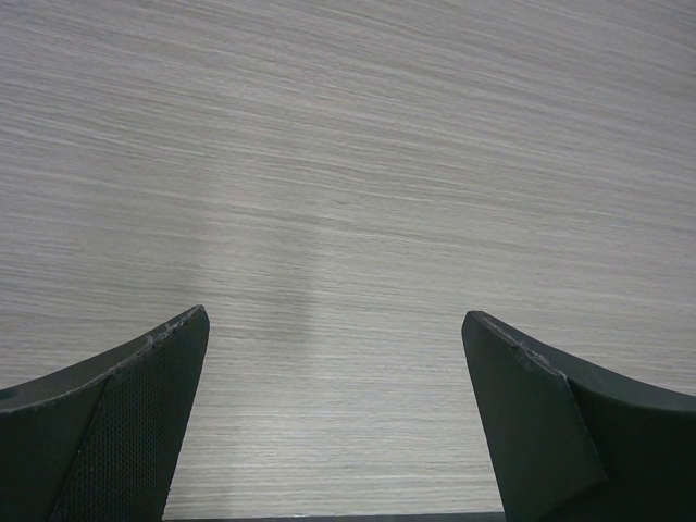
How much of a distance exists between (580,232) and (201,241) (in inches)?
13.87

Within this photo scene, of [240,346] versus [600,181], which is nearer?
[240,346]

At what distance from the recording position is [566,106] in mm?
432

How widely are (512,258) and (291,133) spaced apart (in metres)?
0.227

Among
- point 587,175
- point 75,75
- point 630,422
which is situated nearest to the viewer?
point 630,422

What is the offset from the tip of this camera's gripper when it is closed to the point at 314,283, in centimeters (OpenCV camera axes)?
(-2.4, -0.2, 19.3)

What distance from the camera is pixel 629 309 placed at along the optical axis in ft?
1.387

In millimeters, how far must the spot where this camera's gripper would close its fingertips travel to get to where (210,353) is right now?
200

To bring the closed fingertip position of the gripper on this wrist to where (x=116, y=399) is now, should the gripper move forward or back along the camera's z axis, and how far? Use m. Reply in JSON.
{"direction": "back", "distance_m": 0.063}

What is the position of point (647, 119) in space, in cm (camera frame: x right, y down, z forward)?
(32.5, -15.7, 46.0)

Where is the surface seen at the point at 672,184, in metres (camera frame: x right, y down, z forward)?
(0.352, -0.086, 0.458)

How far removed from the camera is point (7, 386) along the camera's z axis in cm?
28.0

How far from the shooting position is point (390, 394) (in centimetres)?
34.9

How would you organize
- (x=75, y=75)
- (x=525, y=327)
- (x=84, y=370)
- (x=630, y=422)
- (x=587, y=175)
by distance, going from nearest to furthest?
1. (x=630, y=422)
2. (x=84, y=370)
3. (x=75, y=75)
4. (x=525, y=327)
5. (x=587, y=175)

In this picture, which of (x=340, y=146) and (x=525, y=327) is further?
(x=525, y=327)

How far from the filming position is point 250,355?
323mm

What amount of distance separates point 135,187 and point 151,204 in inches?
0.68

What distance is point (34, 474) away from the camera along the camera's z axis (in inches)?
2.50

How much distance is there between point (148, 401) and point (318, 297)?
0.242 m

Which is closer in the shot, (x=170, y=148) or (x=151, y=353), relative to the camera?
(x=151, y=353)

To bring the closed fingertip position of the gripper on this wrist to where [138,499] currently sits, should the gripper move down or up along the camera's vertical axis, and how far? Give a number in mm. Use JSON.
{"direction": "down", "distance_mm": 35}

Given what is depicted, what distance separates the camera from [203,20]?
34.2 centimetres

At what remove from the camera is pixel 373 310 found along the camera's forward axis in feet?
1.157

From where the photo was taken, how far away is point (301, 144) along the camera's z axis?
1.156 feet

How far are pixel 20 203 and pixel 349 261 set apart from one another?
240mm

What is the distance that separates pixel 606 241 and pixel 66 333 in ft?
1.567

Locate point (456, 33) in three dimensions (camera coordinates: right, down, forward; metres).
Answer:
(0.103, -0.221, 0.406)
